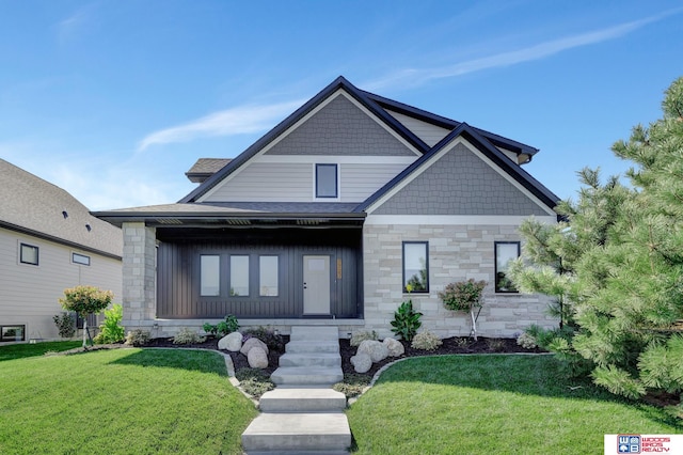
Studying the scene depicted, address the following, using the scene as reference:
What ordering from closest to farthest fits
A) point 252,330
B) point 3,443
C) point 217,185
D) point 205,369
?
point 3,443, point 205,369, point 252,330, point 217,185

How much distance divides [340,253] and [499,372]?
6820 mm

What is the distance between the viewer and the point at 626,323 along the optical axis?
215 inches

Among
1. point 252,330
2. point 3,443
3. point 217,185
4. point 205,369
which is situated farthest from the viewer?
point 217,185

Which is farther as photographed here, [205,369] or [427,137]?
[427,137]

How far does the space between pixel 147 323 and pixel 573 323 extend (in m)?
9.12

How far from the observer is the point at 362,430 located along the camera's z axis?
7.24 metres

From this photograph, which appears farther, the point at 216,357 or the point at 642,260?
the point at 216,357

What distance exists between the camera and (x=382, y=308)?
1220 cm

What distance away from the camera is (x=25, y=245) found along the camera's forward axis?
58.5 feet

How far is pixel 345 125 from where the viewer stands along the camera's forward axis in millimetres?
15188

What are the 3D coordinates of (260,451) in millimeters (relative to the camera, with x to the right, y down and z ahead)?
(-1066, 2958, 6891)

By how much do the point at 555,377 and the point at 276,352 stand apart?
18.6ft

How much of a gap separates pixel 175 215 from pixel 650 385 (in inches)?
387

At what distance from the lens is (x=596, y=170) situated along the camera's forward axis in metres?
7.62

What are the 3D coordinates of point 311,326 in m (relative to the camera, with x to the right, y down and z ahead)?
(-0.72, 2.34, 12.33)

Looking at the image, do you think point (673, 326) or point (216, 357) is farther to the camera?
point (216, 357)

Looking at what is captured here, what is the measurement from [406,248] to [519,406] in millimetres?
5884

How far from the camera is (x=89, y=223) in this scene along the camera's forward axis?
23.3 metres

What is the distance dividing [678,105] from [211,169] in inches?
571

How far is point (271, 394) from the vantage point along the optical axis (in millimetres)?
8562

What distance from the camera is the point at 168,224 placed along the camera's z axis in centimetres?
1282

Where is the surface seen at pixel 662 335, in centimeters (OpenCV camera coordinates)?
(343, 116, 557)
